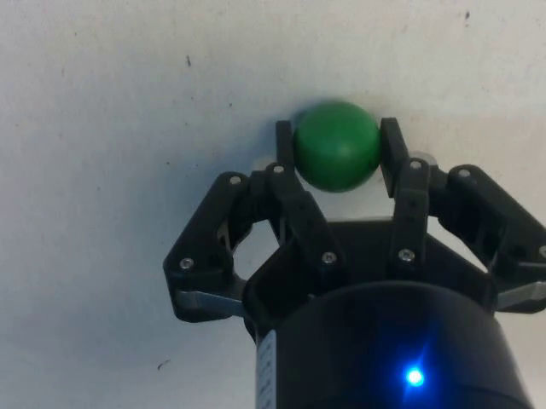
point <26, 312> depth beyond point <252, 118> - 0.09 meters.
depth reading for point <10, 233> - 0.31 meters.
closer to viewer point <25, 285> vs point <518, 149> - Point <518, 149>.
depth to point <413, 85> - 0.26 meters.
point <24, 183> z distance from camera - 0.28 meters.
